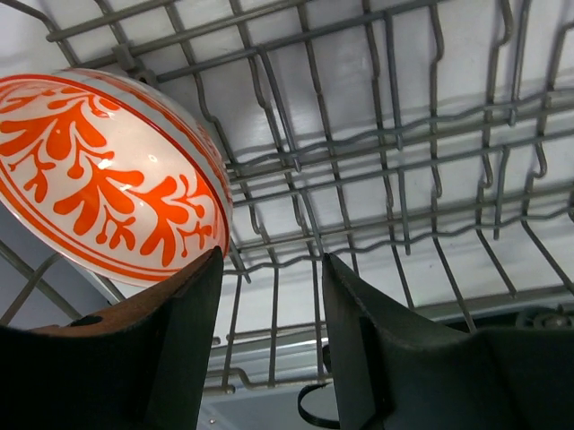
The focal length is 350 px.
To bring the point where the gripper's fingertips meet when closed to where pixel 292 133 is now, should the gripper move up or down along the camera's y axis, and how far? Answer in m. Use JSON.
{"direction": "up", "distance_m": 0.065}

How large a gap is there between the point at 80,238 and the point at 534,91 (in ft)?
0.815

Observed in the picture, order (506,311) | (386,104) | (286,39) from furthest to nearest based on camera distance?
(506,311), (386,104), (286,39)

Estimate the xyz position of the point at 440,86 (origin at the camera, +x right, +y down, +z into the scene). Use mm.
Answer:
(80, -68, 180)

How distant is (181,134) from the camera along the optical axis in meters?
0.139

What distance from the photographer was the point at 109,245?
7.45 inches

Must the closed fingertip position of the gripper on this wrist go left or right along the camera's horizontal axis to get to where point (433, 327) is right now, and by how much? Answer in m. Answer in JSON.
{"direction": "right", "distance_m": 0.036}

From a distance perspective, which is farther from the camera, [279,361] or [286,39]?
[279,361]

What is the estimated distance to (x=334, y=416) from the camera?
41.4 cm

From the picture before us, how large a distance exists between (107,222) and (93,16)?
0.101 meters

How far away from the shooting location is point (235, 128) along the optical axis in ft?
0.641

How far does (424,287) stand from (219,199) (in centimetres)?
20.3

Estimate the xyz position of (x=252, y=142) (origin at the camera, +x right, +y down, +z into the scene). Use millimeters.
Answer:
(-19, -43, 201)

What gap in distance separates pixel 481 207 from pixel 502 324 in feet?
0.438

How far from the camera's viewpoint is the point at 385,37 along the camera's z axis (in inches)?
6.51

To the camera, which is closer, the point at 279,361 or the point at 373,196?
the point at 373,196

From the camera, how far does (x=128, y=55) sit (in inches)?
6.64

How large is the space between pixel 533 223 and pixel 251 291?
0.209 meters

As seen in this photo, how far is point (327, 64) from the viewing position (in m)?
0.173

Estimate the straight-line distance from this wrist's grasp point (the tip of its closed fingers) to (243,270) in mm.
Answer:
120

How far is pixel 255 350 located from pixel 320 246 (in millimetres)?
157

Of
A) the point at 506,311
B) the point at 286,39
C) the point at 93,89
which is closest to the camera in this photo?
the point at 93,89

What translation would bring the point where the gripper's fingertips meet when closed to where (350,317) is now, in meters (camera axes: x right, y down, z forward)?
(0.021, 0.006, -0.065)

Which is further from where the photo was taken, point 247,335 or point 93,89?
point 247,335

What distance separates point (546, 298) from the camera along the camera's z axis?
0.284 meters

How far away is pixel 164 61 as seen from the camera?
17.3 cm

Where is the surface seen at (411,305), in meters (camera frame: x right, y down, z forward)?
(0.102, 0.072, 0.283)
